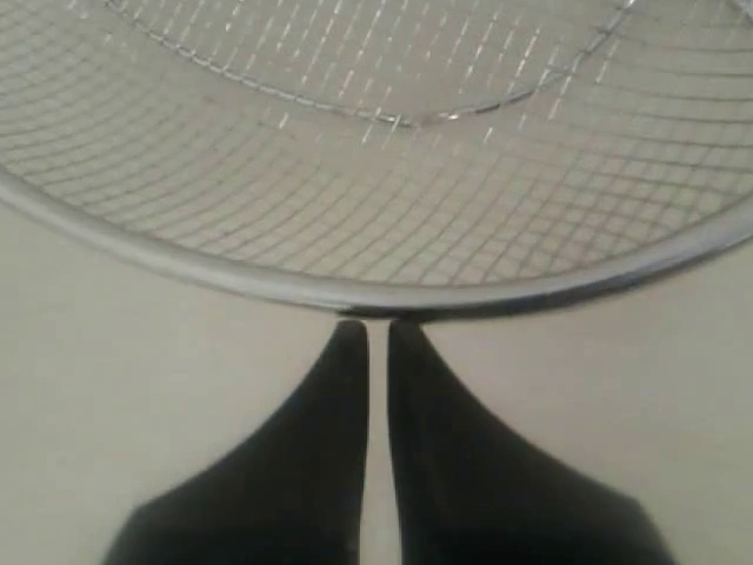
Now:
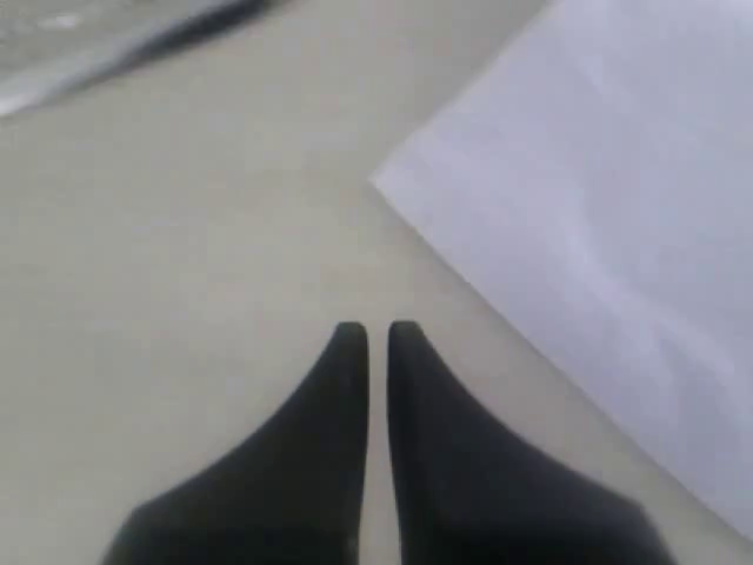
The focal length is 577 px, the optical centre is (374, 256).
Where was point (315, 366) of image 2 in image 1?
on the gripper
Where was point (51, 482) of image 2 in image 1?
[322, 244]
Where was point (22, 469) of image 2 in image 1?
[300, 234]
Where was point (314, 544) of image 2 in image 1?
on the gripper
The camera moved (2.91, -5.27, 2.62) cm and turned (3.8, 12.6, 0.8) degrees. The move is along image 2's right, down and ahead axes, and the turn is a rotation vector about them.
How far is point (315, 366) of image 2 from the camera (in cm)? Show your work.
Same point in image 1: it moves with the camera, so can't triangulate
Depth ≈ 10.2 cm
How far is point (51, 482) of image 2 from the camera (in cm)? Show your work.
Same point in image 1: (322, 244)
Lens distortion: small
Corrected for the turn = (322, 244) rotated by (-3.8, -12.6, -0.8) degrees = (189, 284)
Shift in y = 284 − 482 = -198 px
Pixels from centre = 284 − 256 = 28 px
Depth = (focal length × move down − pixels from centre × move ahead) / shift = (577 × (-5.27) − 28 × 2.62) / (-198) = (-3040.79 − 73.36) / (-198) = -3114.15 / (-198) = 15.7 cm
